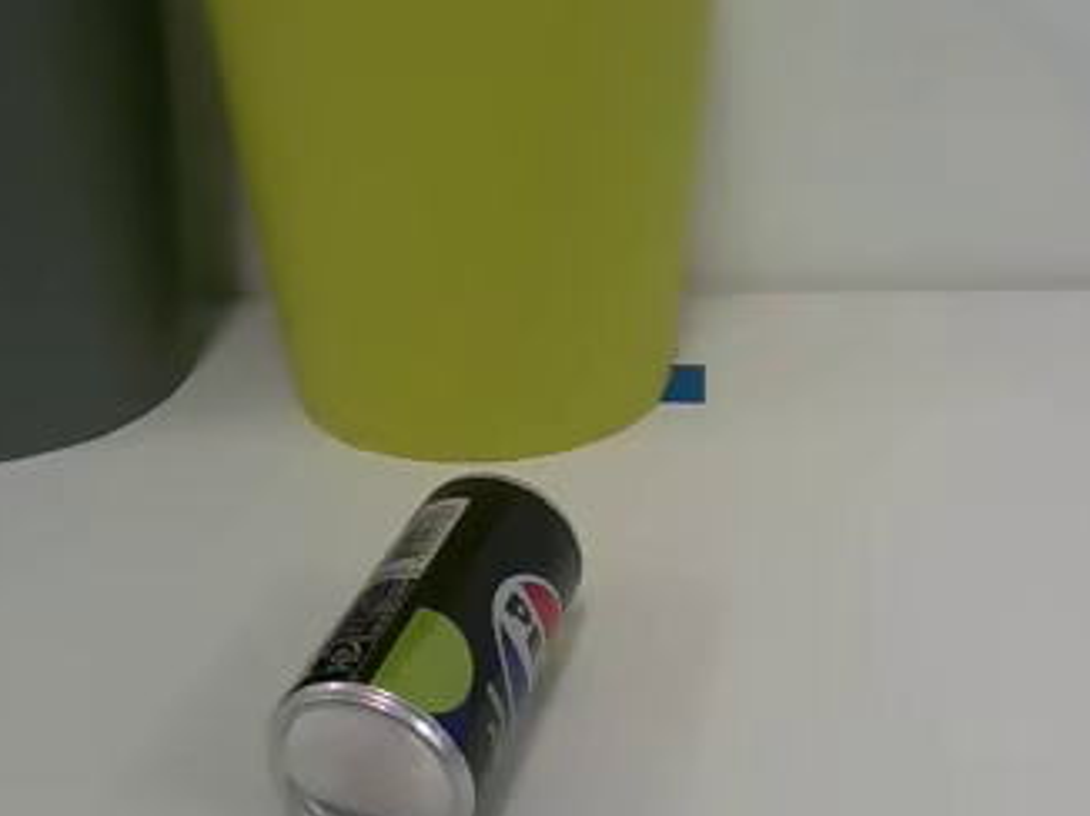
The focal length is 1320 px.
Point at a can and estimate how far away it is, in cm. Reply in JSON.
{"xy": [406, 717], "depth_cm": 29.5}
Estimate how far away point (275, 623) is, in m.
0.413
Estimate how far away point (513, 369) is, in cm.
47.7
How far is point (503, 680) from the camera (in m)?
0.322
